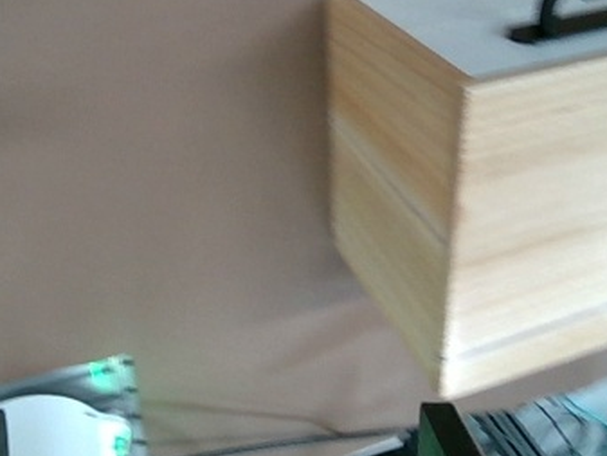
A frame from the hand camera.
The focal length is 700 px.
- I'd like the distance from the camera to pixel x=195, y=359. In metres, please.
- That's 0.722 metres.
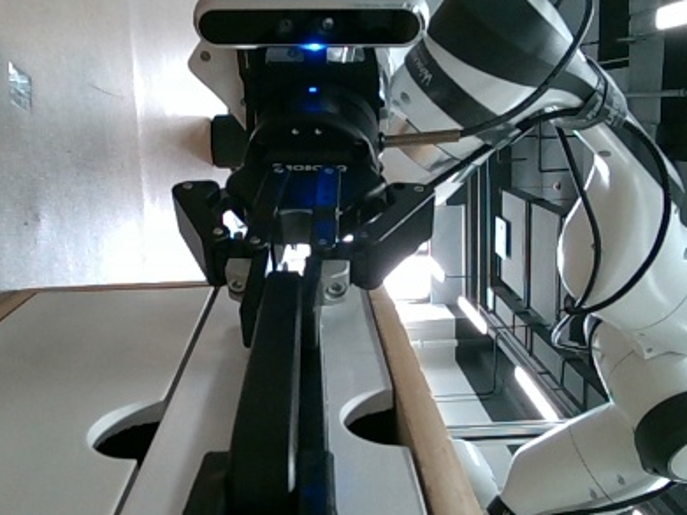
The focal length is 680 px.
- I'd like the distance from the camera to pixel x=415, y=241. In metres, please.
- That's 0.315 metres.
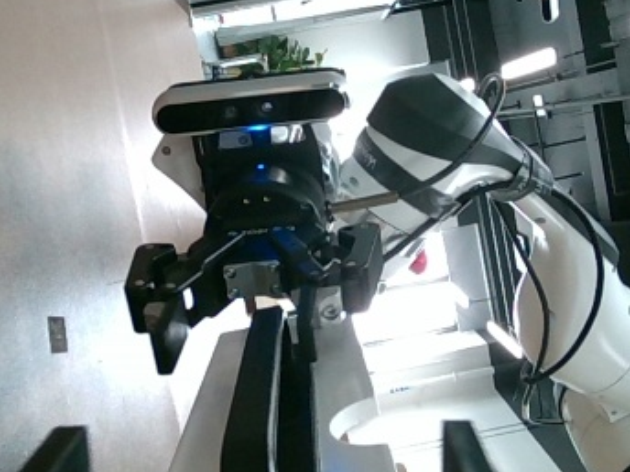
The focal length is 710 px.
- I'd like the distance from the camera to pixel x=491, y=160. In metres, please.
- That's 0.534 metres.
